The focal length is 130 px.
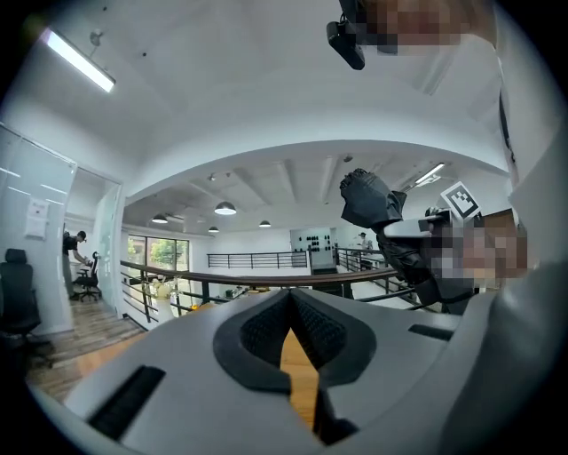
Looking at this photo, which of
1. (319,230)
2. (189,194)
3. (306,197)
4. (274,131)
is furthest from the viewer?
(319,230)

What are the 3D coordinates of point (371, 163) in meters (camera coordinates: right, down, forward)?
(2.842, -2.105, 3.803)

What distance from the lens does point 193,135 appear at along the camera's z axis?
5.059 feet

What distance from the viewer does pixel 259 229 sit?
26.209ft

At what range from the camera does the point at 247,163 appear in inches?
58.71

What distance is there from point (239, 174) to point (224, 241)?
5128 mm

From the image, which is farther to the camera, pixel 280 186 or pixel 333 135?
pixel 280 186

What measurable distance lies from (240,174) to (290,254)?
5249mm

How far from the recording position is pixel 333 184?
5509 mm

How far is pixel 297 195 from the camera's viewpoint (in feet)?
22.653

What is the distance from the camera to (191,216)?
5.702 meters

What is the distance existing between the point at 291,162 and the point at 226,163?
3183mm

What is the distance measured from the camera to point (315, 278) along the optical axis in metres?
1.012

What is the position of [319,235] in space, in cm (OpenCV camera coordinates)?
(210.5, 59.7, 848.4)

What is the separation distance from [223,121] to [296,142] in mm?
1171

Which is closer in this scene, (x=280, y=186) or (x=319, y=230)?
(x=280, y=186)

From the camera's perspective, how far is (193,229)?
588.2cm
